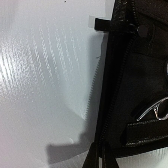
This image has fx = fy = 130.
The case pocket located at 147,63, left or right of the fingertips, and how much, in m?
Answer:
Should be 0.04 m to the right.
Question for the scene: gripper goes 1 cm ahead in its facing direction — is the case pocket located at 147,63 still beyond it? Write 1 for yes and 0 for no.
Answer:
1
